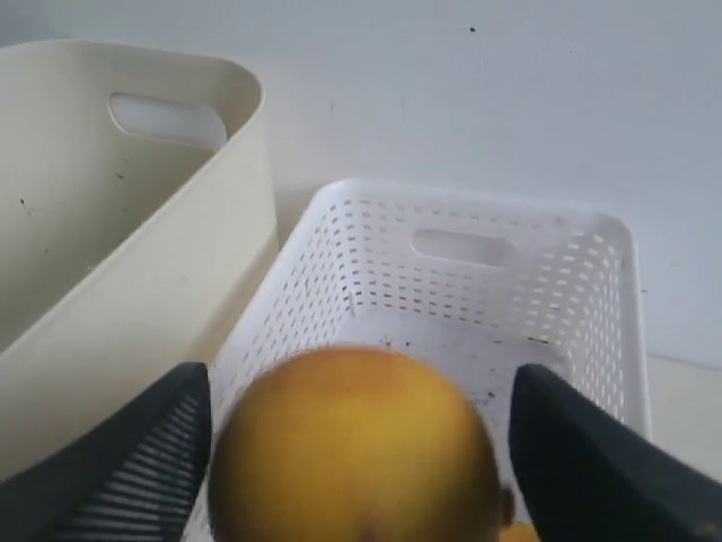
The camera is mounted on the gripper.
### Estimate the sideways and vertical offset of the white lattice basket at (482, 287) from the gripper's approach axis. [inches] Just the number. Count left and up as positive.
(-2.6, -1.9)

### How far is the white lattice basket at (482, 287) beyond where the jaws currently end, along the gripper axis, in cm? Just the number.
16.5

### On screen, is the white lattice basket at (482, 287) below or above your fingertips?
above

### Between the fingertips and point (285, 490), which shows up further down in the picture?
point (285, 490)

